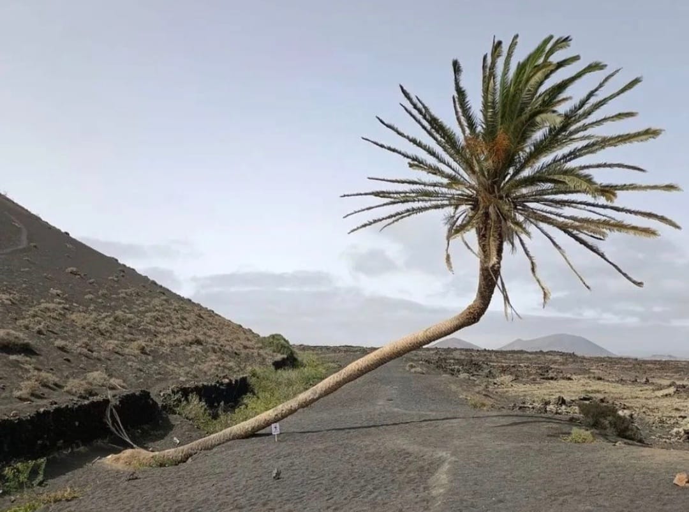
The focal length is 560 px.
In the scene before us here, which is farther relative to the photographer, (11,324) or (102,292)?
(102,292)

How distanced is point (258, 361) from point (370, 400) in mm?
18307

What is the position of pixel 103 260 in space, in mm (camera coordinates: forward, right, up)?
(52750, -22493, -447)

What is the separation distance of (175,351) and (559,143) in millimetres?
26524

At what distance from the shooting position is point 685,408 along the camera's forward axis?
2698 centimetres

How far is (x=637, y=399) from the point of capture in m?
30.6

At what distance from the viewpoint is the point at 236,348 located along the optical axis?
41.7m

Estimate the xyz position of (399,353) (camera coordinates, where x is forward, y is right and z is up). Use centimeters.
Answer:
(1436, 139, -249)

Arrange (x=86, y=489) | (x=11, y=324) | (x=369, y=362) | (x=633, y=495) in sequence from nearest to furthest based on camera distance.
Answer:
1. (x=633, y=495)
2. (x=86, y=489)
3. (x=369, y=362)
4. (x=11, y=324)

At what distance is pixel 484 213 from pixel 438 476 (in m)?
6.09

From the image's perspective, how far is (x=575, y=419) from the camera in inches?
749

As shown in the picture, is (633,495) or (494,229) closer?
(633,495)

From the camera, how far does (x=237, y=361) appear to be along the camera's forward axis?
36.8 meters

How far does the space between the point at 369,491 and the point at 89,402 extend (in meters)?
11.5

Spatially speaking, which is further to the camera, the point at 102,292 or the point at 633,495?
the point at 102,292

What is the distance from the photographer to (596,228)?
492 inches

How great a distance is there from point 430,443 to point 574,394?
22382mm

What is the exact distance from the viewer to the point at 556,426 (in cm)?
1598

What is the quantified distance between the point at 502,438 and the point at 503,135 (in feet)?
24.1

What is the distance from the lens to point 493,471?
1055 cm

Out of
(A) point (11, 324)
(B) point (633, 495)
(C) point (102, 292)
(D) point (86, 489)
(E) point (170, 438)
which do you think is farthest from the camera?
(C) point (102, 292)

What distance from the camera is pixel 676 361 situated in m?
79.4

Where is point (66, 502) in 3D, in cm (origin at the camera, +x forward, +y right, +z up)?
(1111, -548, -485)
